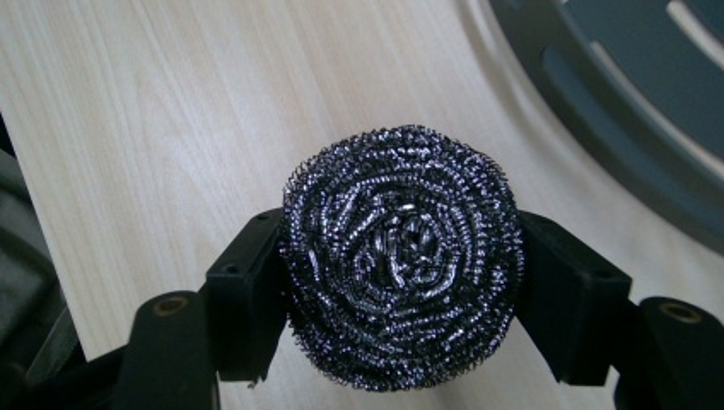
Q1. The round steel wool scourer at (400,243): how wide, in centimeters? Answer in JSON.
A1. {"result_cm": 5}

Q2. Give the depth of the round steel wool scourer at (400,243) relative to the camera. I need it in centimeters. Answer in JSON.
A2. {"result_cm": 8}

